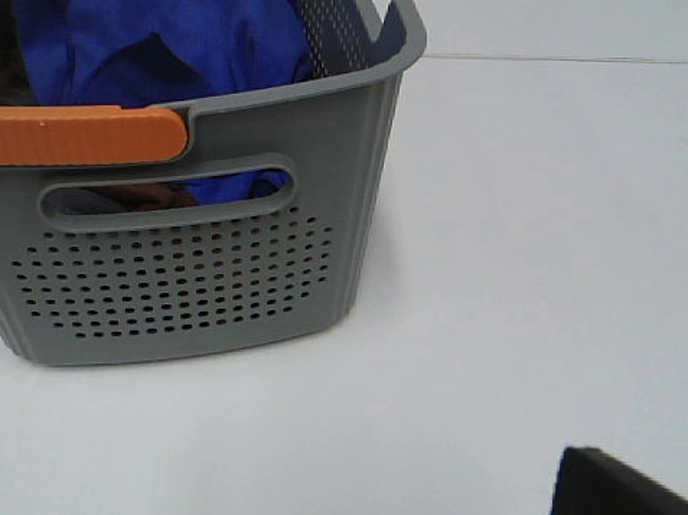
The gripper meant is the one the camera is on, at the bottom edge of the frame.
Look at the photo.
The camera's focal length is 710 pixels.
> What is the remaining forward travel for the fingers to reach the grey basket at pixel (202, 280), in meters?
0.268 m
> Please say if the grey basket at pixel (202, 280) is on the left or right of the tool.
left
